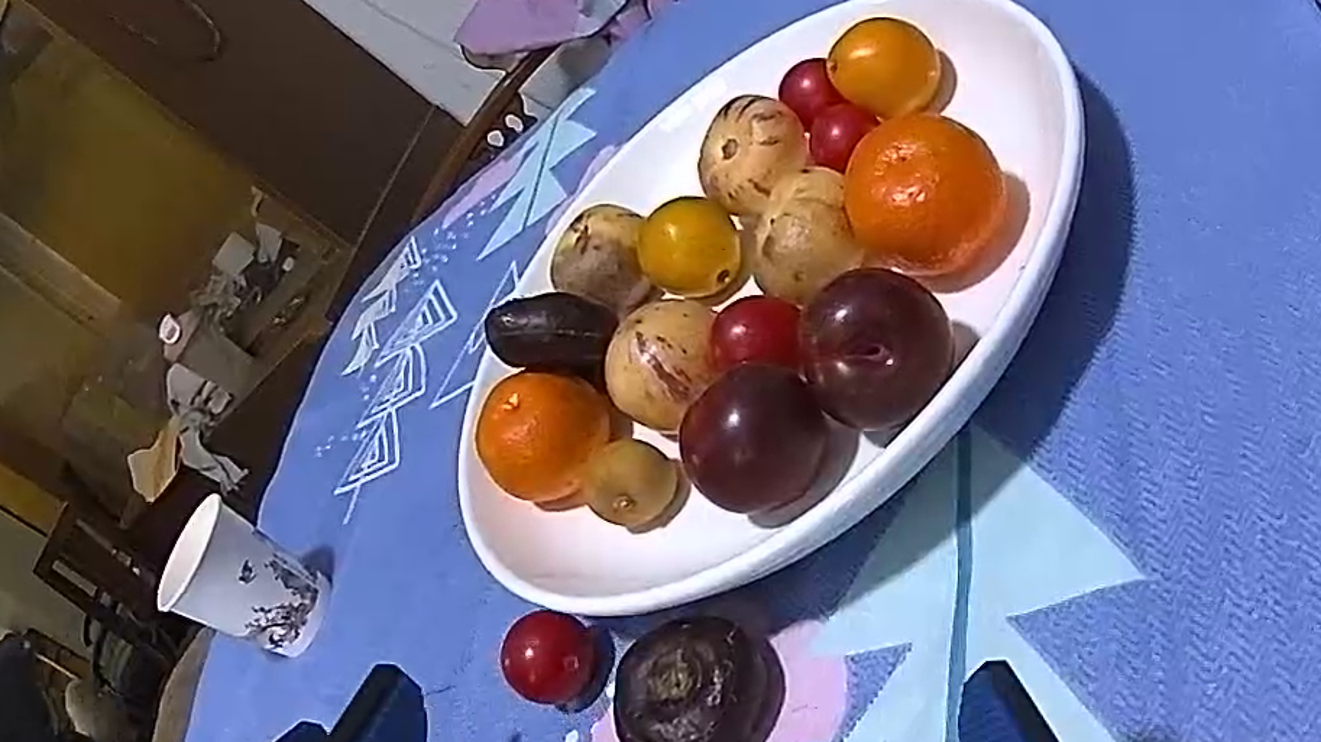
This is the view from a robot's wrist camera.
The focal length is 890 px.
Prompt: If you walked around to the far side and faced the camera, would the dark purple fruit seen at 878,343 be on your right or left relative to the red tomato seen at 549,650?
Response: Left.

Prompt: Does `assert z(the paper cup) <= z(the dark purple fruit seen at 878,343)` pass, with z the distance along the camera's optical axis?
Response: No.

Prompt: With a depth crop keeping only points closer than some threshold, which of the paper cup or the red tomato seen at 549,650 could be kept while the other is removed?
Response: The red tomato.

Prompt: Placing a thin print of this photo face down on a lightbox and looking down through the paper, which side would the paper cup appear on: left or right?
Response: Right.

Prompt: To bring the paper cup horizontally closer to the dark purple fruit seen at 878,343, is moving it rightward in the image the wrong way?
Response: No.

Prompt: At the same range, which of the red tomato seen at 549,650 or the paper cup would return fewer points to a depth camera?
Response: The red tomato.

